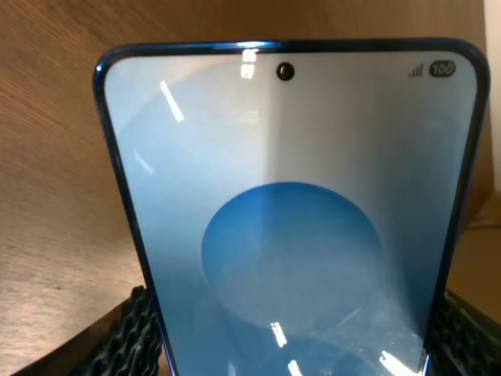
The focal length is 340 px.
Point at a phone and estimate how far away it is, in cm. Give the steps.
Position in the image: (291, 145)
Opposite edges: (126, 210), (462, 206)
Size in pixels = √((462 − 126)² + (210 − 206)²) = 336 px
Real size ≈ 7.6 cm
Distance from the camera = focal length × real size / size in pixels = 340 × 7.6 / 336 = 7.7 cm
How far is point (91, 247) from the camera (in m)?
0.281
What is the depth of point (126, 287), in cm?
32.0
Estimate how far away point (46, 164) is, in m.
0.235
